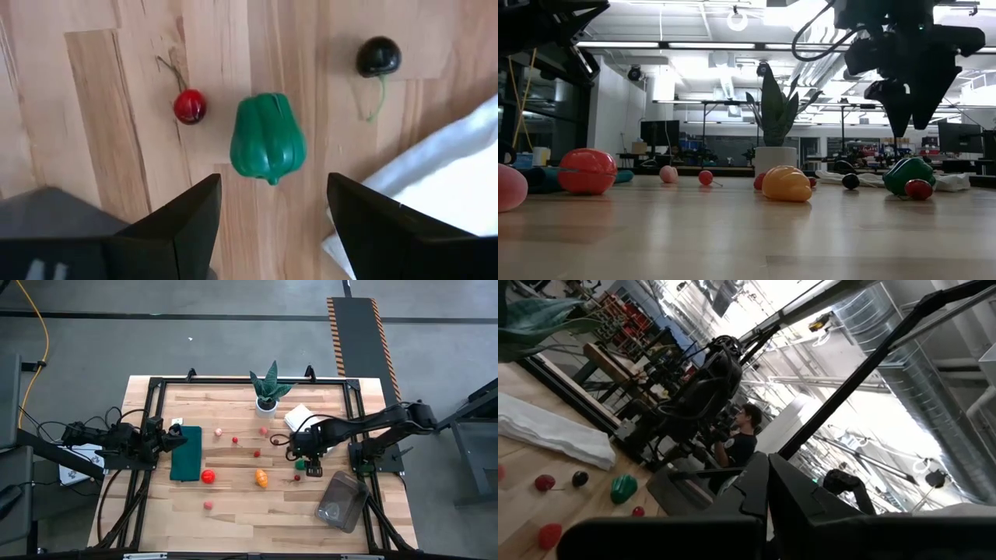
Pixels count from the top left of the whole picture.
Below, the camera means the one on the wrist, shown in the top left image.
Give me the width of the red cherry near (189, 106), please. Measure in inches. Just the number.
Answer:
0.8
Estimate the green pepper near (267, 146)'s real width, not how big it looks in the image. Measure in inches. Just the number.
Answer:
1.8
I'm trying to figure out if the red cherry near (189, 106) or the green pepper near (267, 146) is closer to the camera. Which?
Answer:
green pepper
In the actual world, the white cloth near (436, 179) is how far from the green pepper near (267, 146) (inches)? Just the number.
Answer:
4.7
